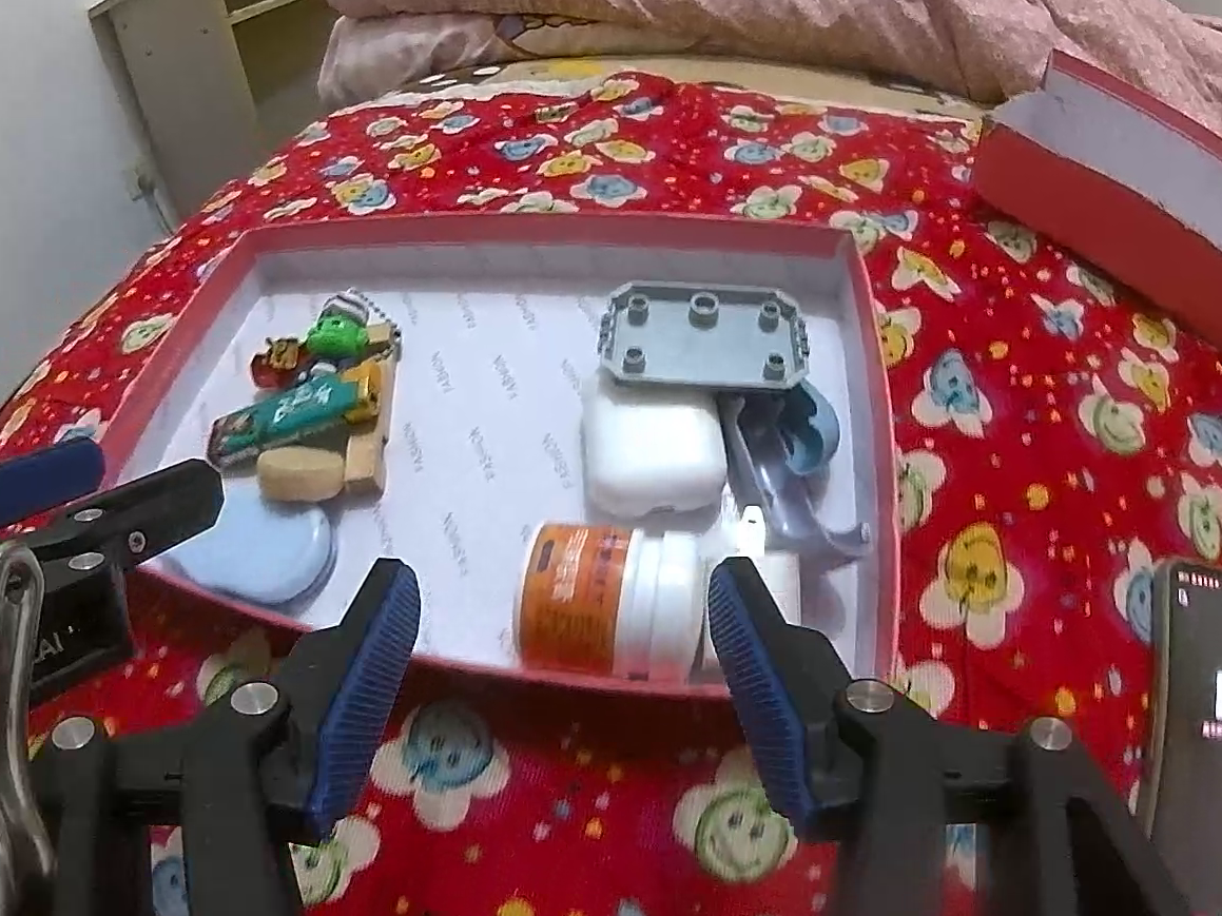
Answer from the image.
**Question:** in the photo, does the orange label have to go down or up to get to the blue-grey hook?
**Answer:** up

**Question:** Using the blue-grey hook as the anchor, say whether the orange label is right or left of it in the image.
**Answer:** left

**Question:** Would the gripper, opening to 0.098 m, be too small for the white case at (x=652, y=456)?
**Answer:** no

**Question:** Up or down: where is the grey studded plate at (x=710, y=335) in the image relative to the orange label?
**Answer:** up

